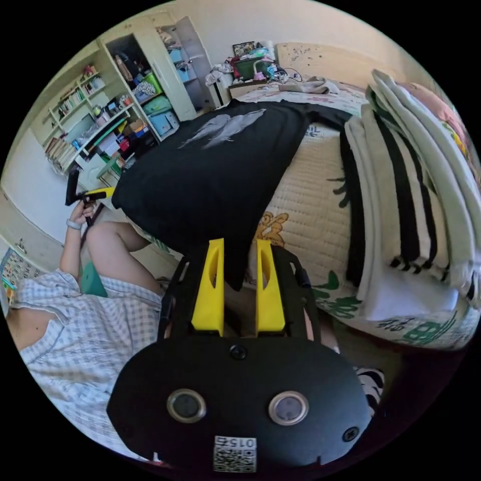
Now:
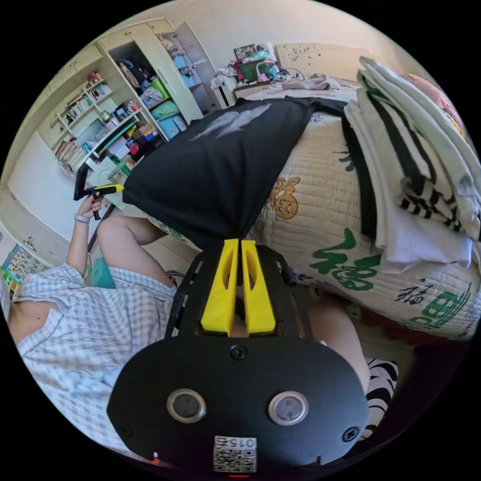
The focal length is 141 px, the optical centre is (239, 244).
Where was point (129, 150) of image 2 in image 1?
[119, 146]
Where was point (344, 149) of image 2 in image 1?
[340, 174]
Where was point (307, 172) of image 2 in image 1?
[298, 208]
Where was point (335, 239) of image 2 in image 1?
[318, 280]
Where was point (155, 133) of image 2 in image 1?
[145, 129]
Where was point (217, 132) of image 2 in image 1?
[206, 140]
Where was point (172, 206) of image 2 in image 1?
[158, 225]
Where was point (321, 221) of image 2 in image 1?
[307, 262]
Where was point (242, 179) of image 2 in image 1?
[228, 208]
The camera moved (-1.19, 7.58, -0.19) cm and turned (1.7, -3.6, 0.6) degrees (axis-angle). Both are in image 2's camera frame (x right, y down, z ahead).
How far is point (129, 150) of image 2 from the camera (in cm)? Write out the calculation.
Same point in image 1: (119, 146)
Lens distortion: too large to triangulate
Depth ≈ 184.0 cm
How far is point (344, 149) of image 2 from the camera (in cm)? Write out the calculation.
Same point in image 1: (340, 174)
Lens distortion: too large to triangulate
Depth ≈ 22.5 cm
